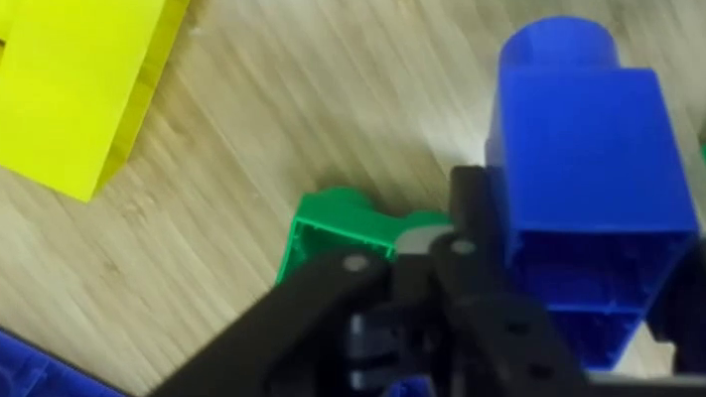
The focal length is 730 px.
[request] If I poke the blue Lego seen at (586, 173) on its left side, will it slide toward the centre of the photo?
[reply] no
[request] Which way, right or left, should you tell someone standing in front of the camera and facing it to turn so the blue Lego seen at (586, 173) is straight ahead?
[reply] left
